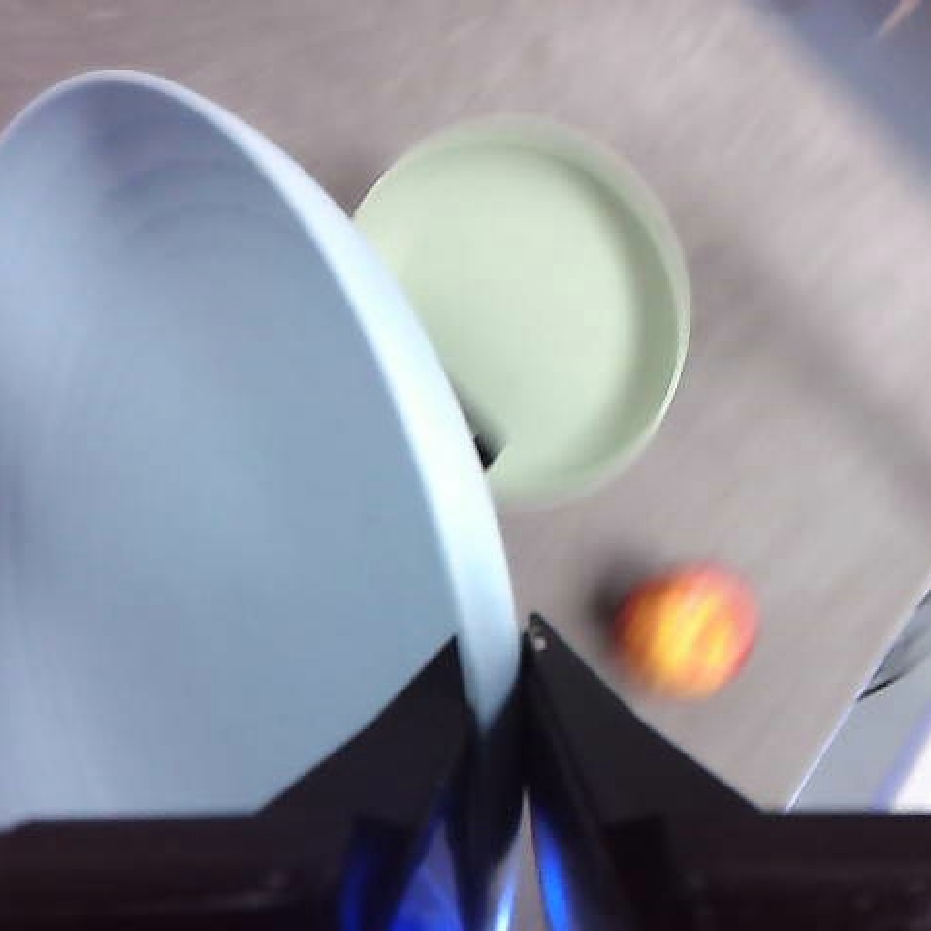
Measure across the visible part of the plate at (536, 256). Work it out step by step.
Real span ≈ 18.5 cm
Opposite edges: (463, 124), (632, 456)
Apparent span = √((632 − 463)² + (456 − 124)²) = 373 px
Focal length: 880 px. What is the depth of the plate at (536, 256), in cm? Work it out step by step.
Depth = focal length × real span ÷ apparent span = 880 × 18.5 ÷ 373 = 43.6 cm
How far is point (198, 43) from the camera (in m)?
0.591
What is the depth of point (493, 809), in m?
0.107
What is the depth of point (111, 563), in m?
0.207
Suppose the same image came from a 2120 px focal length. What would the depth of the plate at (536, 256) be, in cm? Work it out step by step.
Depth = focal length × real span ÷ apparent span = 2120 × 18.5 ÷ 373 = 105.1 cm
